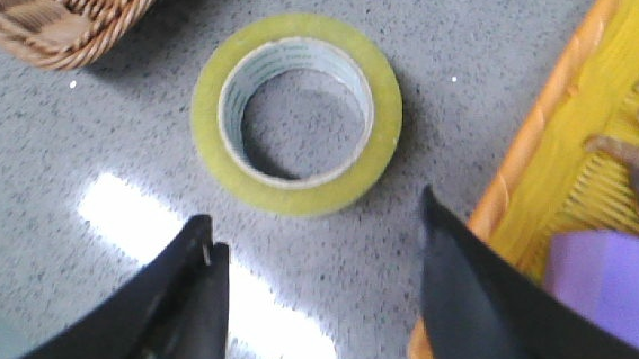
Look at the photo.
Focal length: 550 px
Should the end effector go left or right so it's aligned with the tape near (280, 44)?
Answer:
left
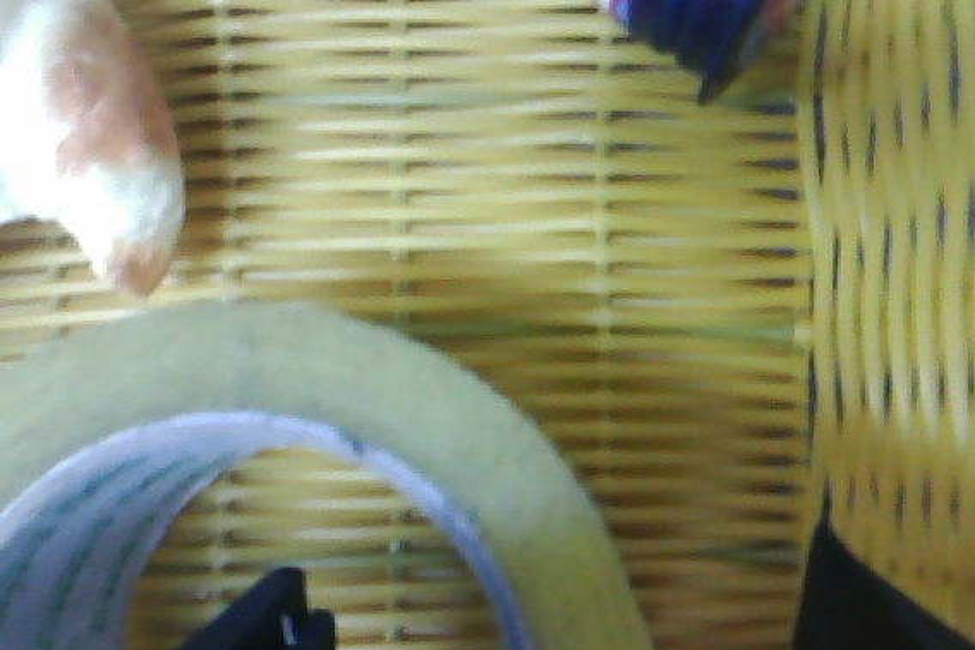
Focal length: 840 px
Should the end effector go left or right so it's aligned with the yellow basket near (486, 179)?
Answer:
left
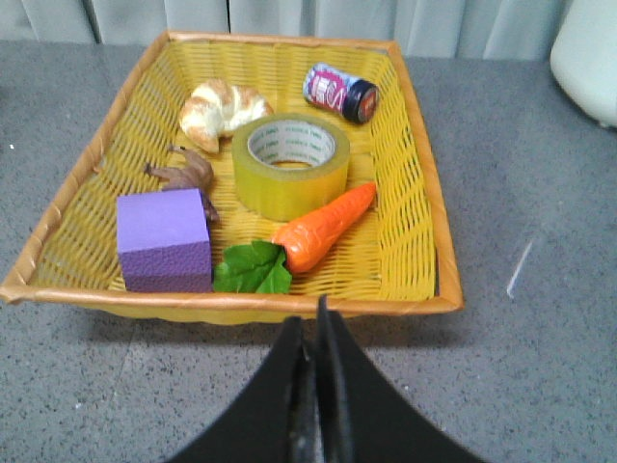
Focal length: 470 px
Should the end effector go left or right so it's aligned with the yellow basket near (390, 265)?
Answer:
right
